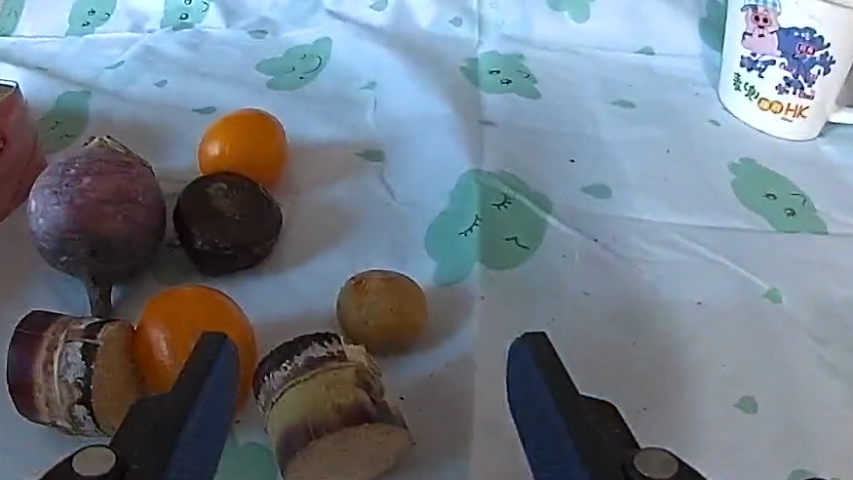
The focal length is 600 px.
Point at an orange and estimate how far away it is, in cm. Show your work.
Location: (246, 140)
Opposite edges: (204, 135), (287, 154)
Size in pixels = √((287 − 204)² + (154 − 135)²) = 85 px
Real size ≈ 3.5 cm
Depth = focal length × real size / size in pixels = 600 × 3.5 / 85 = 24.7 cm
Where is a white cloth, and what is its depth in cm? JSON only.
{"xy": [782, 312], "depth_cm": 18.2}
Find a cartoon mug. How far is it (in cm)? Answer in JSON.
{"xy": [798, 18], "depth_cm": 24.6}
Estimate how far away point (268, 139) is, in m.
0.240
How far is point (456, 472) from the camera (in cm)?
14.3
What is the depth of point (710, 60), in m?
0.354
